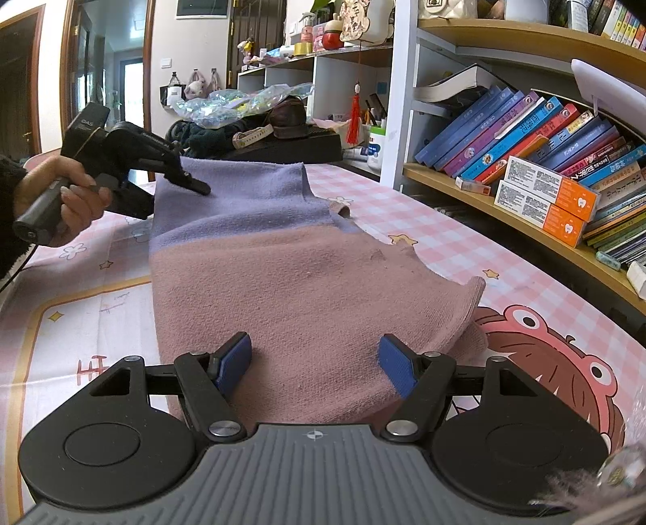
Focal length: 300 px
I'd like the distance from the camera to the point at (491, 187). Measure in centimeters. Just the number.
Answer: 42.6
From the viewpoint of this shot, is the pink checked table cover seen at (444, 242) under 50 cm away?
Answer: yep
Identify the one closer to the camera: the point at (365, 144) or the point at (548, 111).
Answer: point at (548, 111)
